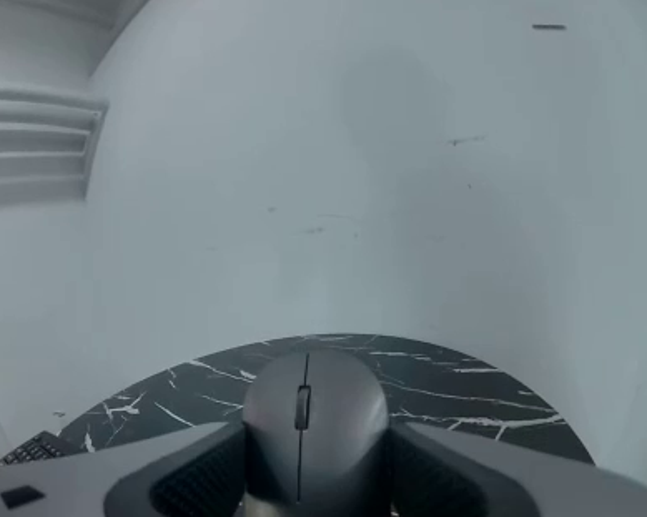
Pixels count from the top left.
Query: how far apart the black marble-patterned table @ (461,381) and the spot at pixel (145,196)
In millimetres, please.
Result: Around 1254 millimetres.
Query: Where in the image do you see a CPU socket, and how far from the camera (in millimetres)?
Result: I don't see any CPU socket in this image.
